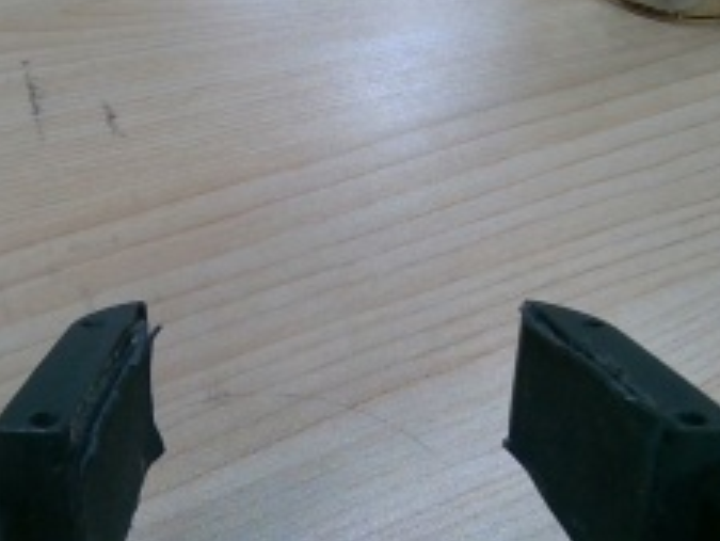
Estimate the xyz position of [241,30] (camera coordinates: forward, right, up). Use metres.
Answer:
(0.239, -0.041, 0.082)

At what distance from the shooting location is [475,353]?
164 millimetres

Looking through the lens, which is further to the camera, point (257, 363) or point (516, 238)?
point (516, 238)

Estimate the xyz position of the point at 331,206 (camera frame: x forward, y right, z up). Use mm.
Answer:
(190, -8, 17)

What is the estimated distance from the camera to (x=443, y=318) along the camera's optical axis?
0.557 ft

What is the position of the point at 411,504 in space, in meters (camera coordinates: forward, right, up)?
(0.138, 0.010, -0.047)

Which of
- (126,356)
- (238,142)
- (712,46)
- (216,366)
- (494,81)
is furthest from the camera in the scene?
(712,46)

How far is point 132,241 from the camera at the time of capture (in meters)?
0.174

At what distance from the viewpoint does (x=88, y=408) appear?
0.071 meters

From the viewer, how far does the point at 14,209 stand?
0.580ft

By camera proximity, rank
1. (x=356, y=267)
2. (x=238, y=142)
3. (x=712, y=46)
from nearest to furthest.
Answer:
(x=356, y=267) → (x=238, y=142) → (x=712, y=46)

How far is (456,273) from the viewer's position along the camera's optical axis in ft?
0.588

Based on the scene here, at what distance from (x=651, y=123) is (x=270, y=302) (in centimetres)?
13.4

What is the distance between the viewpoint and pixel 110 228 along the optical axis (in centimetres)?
17.6

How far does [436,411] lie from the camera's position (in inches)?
6.03

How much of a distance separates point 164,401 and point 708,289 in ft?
0.446

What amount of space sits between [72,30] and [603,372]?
8.47 inches

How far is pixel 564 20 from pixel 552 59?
25mm

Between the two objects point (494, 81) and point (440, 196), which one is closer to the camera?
point (440, 196)

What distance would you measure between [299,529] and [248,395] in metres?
0.032

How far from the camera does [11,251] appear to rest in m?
0.167

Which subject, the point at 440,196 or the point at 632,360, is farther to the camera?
the point at 440,196

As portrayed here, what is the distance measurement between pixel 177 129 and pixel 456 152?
0.082 m
